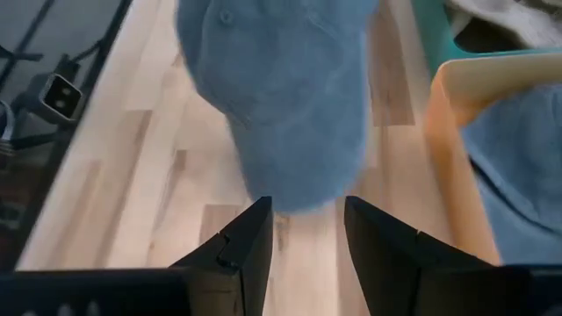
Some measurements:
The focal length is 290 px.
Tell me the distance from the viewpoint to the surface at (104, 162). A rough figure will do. 0.33 m
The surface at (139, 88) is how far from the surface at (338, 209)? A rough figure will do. 0.30 m
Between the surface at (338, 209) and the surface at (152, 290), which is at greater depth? the surface at (338, 209)
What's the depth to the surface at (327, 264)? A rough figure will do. 0.25 m
